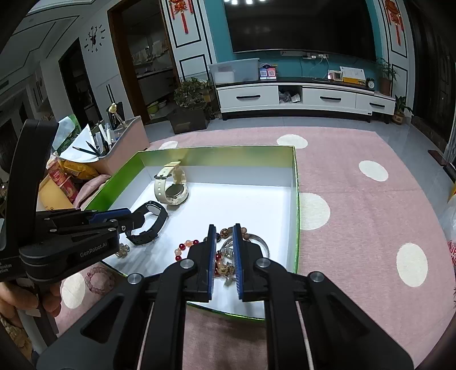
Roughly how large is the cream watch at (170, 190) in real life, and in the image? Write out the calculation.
Real size ≈ 6.5 cm
Edge pixels: (166, 164), (173, 205)
Size in pixels = √((173 − 166)² + (205 − 164)²) = 42 px
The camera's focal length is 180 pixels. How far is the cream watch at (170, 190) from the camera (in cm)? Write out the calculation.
Distance = focal length × real size ÷ size in pixels = 180 × 6.5 ÷ 42 = 27.9 cm
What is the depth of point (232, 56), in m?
1.549
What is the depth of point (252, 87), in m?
1.479
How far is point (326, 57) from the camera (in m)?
1.269
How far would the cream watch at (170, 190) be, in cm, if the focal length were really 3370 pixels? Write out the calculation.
Distance = focal length × real size ÷ size in pixels = 3370 × 6.5 ÷ 42 = 521.5 cm
